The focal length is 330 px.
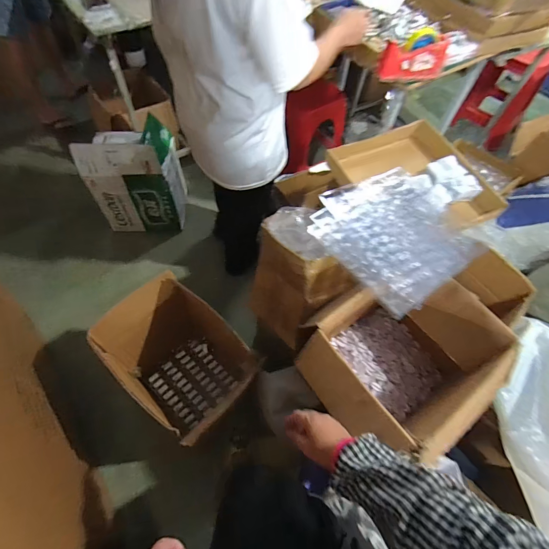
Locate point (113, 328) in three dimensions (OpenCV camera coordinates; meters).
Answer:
(-0.425, 0.142, 0.866)

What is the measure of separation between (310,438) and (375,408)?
0.620ft

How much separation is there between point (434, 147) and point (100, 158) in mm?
1167

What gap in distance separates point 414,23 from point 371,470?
1.40m

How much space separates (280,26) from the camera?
62.6 centimetres

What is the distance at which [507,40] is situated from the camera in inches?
45.79

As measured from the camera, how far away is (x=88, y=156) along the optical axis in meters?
1.23

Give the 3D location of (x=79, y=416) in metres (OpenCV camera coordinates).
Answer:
(-0.625, 0.455, 1.053)

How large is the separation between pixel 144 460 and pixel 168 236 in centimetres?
97.6

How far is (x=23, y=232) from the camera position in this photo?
1876 mm

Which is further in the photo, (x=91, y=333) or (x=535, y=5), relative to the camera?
(x=535, y=5)

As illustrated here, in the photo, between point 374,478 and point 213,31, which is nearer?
point 374,478

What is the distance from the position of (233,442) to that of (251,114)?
3.180ft

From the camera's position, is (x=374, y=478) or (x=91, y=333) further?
(x=91, y=333)

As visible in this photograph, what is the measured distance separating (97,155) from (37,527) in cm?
110.8

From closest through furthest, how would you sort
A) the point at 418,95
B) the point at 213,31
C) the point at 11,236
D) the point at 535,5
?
1. the point at 213,31
2. the point at 535,5
3. the point at 11,236
4. the point at 418,95

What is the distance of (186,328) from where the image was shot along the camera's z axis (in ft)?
4.27

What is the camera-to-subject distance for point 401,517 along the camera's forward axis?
13.84 inches

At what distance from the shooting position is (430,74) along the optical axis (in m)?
1.03

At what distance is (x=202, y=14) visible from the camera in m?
0.64

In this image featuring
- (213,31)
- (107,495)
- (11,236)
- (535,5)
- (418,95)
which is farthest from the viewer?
(418,95)

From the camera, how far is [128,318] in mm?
893

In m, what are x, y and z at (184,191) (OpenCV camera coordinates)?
(-0.463, -0.426, 1.698)
